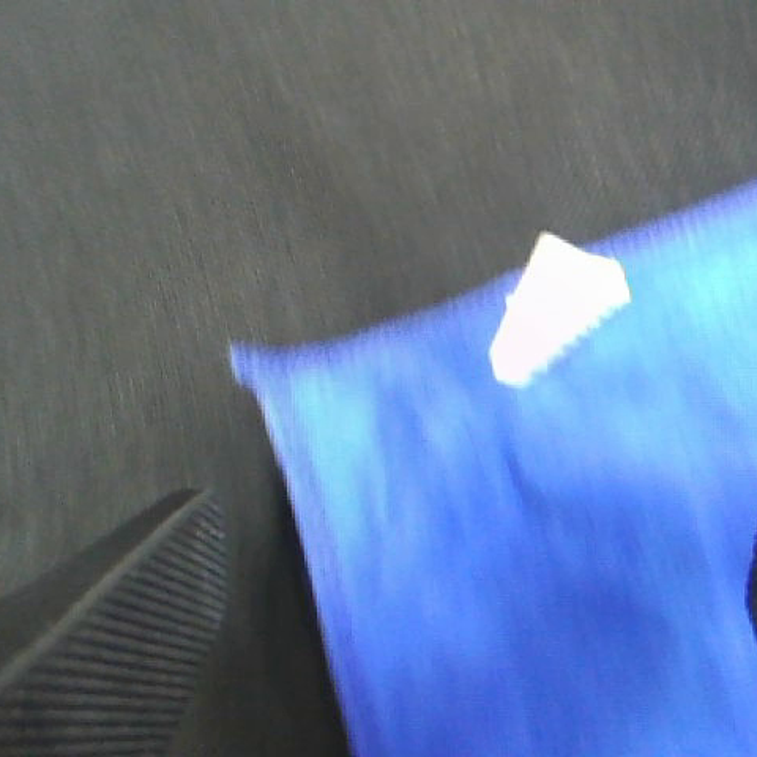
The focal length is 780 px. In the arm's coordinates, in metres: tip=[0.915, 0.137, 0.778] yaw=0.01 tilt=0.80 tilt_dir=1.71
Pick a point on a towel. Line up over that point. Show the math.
Towel: at (513, 522)
Where the gripper would land: (516, 585)
Error right in the picture ≈ -0.001 m
Error up in the picture ≈ 0.012 m
Picture right, in the arm's axes = (cos(yaw), sin(yaw)) = (cos(0.01), sin(0.01)) = (1.000, 0.010)
Picture up, in the arm's axes = (-sin(yaw), cos(yaw)) = (-0.010, 1.000)
Move = error right × picture right + error up × picture up = -0.001 × (1.000, 0.010) + 0.012 × (-0.010, 1.000) = (-0.001, 0.012) m
Target = tip + move = (0.915, 0.137) + (-0.001, 0.012) = (0.914, 0.149) m
Length of the move = √((-0.001)² + 0.012²) = 0.012 m
Lined up to begin with (within 0.02 m)? 0.012 < 0.02, so yes
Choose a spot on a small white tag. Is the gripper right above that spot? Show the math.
Small white tag: at (555, 308)
Where the gripper would land: (516, 585)
Error right in the picture ≈ 0.010 m
Error up in the picture ≈ 0.063 m
Picture right, in the arm's axes = (cos(yaw), sin(yaw)) = (cos(0.01), sin(0.01)) = (1.000, 0.010)
Picture up, in the arm's axes = (-sin(yaw), cos(yaw)) = (-0.010, 1.000)
Move = error right × picture right + error up × picture up = 0.010 × (1.000, 0.010) + 0.063 × (-0.010, 1.000) = (0.009, 0.063) m
Target = tip + move = (0.915, 0.137) + (0.009, 0.063) = (0.924, 0.200) m
Length of the move = √(0.009² + 0.063²) = 0.064 m
Lined up (within 0.02 m)? 0.064 ≥ 0.02, so no
